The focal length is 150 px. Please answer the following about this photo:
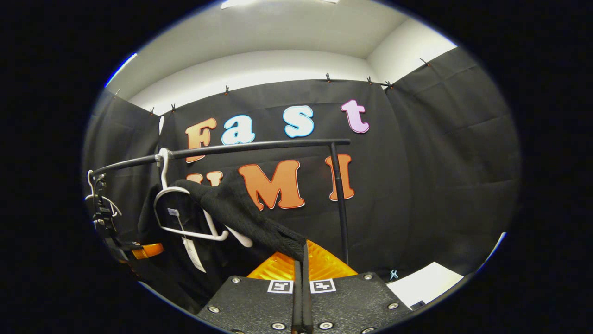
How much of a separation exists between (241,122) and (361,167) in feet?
3.128

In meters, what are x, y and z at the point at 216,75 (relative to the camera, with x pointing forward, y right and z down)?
(1.160, -0.948, -1.244)

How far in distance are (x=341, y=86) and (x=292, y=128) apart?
0.692m

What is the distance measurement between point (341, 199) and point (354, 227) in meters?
0.656

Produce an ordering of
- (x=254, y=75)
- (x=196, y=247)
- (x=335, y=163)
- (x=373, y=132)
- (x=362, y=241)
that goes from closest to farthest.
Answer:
(x=196, y=247) → (x=335, y=163) → (x=362, y=241) → (x=373, y=132) → (x=254, y=75)

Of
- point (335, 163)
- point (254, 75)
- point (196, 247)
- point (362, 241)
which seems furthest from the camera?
point (254, 75)

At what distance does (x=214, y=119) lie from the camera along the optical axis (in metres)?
1.005

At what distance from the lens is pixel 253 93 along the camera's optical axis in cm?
105.3

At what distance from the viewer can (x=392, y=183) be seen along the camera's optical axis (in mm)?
941

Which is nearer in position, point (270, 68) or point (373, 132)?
point (373, 132)

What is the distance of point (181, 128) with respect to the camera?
0.977 m

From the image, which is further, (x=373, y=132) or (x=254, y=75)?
(x=254, y=75)

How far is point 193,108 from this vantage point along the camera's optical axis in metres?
1.016

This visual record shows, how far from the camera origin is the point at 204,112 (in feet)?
3.327

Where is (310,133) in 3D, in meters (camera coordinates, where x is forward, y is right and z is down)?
(1.000, 0.088, -0.293)

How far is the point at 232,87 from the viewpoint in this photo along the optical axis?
1.142m

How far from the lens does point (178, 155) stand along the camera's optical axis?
10.20 inches

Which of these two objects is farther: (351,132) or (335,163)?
(351,132)

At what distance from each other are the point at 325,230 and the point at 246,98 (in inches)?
50.75

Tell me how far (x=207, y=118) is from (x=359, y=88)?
4.606 ft

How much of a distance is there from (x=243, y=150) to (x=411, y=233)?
4.435ft

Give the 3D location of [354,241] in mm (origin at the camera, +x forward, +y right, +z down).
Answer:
(874, 399, 572)

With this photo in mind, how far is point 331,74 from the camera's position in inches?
49.87
